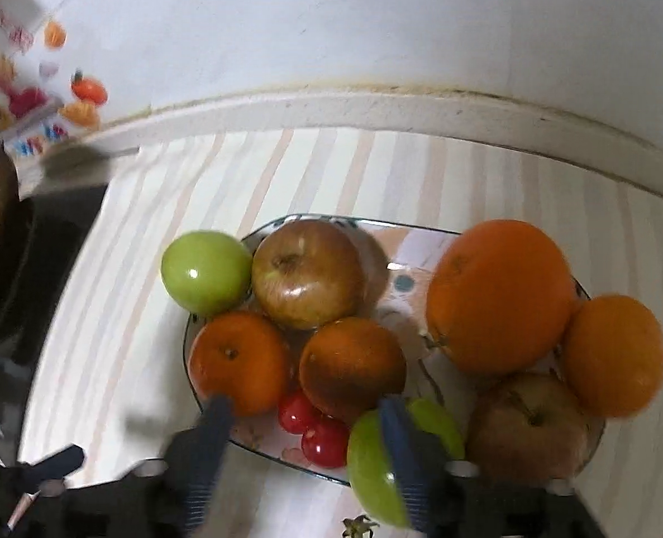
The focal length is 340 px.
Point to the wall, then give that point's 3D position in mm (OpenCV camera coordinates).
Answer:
(363, 18), at (27, -188, 207)

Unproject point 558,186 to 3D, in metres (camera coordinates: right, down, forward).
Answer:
(0.188, -0.074, 0.237)

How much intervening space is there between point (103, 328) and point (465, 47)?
39.8cm

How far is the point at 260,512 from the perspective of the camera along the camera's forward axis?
182 mm

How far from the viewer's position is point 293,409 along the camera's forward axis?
178 millimetres

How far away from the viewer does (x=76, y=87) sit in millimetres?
301

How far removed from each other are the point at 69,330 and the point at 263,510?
0.28 meters

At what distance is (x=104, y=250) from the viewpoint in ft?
1.06

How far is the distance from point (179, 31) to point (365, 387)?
321 mm

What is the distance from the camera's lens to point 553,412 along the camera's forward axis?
0.383 ft

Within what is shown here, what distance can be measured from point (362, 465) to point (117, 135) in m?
0.47

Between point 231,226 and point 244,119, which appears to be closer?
point 231,226

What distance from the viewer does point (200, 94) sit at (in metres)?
0.31

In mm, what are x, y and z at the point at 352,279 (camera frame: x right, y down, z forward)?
(11, 6, 181)

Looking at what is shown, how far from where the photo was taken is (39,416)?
25.4 centimetres

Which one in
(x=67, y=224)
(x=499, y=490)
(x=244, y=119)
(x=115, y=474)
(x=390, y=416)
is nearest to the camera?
(x=499, y=490)

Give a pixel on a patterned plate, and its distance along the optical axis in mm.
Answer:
(410, 261), 222 mm

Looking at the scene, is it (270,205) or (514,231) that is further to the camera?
(270,205)

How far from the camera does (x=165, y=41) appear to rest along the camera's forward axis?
24.6cm
